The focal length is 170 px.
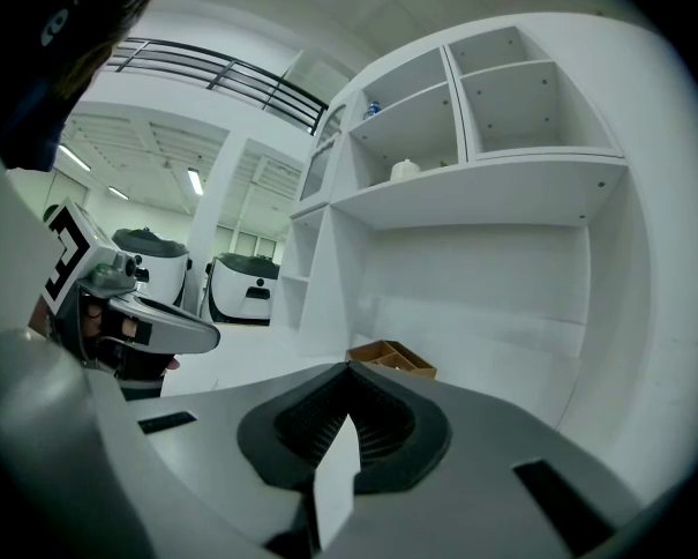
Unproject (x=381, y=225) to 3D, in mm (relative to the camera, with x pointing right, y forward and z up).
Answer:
(123, 639, 203)

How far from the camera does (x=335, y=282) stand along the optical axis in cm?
58.4

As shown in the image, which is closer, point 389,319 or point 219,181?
point 389,319

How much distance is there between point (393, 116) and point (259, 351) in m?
0.863

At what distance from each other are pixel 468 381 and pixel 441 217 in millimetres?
465

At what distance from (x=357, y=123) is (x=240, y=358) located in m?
0.921

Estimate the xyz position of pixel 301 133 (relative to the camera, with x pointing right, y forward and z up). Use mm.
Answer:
(-581, 1730, 1795)

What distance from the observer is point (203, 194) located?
4.294 ft

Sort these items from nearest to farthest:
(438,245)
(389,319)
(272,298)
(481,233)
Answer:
(481,233) < (438,245) < (389,319) < (272,298)

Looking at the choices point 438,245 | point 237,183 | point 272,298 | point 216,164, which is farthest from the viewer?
point 237,183

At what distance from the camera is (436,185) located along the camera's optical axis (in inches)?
12.58

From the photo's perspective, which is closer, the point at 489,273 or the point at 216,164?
the point at 489,273

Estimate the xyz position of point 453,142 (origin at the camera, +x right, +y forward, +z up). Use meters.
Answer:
(0.369, 0.462, 0.478)

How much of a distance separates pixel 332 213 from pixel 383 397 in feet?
1.809

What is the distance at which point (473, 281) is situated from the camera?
436 millimetres

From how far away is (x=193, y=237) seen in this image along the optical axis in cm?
131.8

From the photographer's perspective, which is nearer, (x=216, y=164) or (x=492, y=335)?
(x=492, y=335)

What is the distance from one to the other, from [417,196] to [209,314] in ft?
4.264

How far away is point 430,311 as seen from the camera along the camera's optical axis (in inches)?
20.51

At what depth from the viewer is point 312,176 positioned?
677 mm

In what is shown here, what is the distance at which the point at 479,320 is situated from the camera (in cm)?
40.6

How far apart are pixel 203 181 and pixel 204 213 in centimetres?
230.9

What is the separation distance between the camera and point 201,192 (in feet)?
8.816
